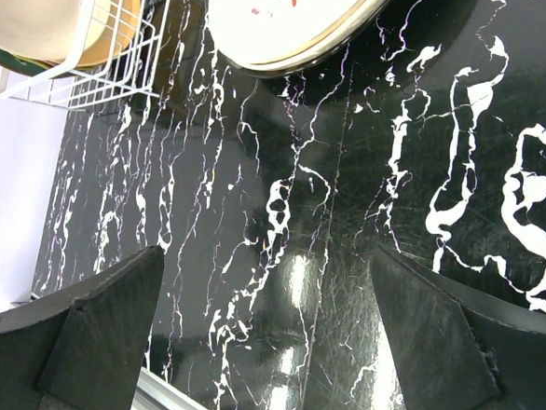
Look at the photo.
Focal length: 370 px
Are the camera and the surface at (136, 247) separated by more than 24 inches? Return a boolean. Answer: False
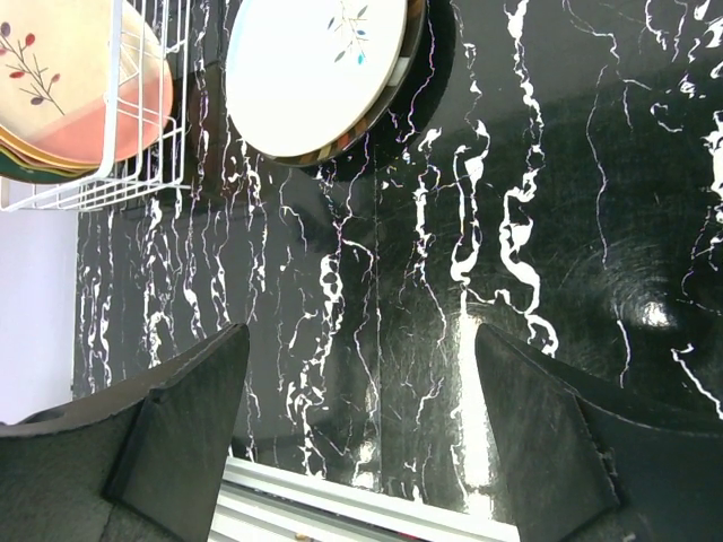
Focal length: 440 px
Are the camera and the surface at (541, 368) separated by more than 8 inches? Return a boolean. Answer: False
